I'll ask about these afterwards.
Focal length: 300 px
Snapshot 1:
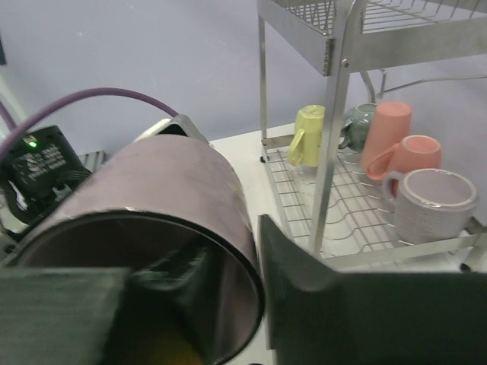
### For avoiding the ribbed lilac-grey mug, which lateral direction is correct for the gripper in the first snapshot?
left

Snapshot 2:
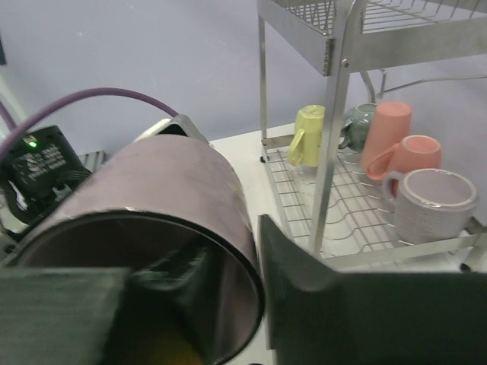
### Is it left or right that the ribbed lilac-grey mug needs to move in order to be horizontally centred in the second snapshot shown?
left

